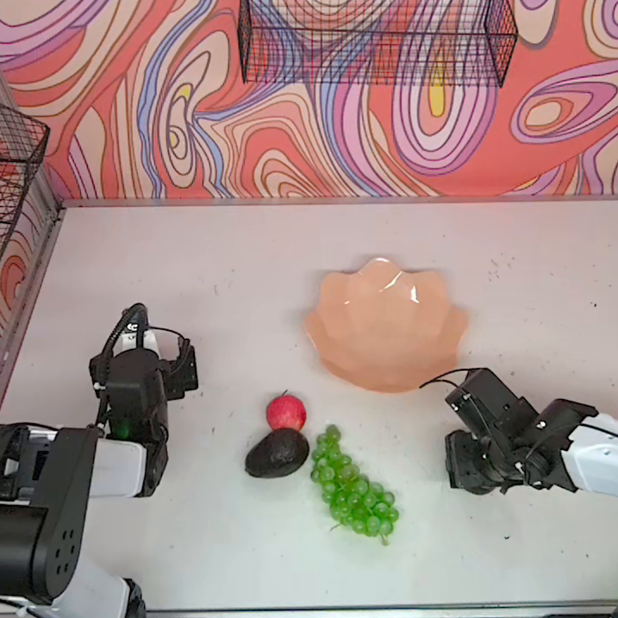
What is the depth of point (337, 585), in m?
0.81
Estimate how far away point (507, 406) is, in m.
0.70
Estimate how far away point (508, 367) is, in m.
1.02
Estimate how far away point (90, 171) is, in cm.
121.5
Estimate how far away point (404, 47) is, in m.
1.04
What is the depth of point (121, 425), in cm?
73.7
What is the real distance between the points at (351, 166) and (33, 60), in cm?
58.1
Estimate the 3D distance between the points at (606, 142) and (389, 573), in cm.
85.5
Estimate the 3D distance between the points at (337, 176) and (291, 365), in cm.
41.2
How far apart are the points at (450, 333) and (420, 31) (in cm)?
49.2
